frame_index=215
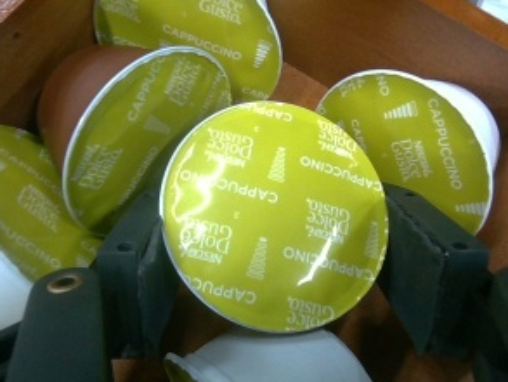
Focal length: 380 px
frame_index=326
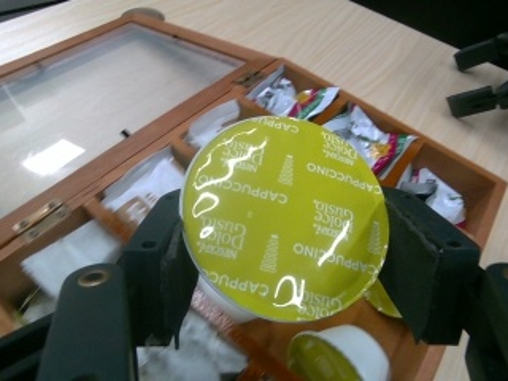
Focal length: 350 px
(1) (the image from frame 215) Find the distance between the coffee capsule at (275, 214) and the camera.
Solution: Maybe 2.9 inches.
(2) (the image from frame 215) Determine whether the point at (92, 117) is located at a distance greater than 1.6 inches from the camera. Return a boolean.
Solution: true
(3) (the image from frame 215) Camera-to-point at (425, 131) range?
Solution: 3.6 inches, roughly.
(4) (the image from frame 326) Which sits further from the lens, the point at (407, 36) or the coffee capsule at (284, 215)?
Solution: Looks like the point at (407, 36).
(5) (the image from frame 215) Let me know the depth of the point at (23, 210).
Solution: 3.0 inches.
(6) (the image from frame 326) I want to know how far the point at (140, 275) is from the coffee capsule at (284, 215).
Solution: The distance is about 1.5 inches.
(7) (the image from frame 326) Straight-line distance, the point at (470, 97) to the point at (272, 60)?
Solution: About 7.8 inches apart.
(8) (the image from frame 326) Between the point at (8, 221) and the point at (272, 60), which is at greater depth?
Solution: The point at (272, 60) sits farther back.
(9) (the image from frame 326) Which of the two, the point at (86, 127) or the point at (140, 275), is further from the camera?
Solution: The more distant is the point at (86, 127).
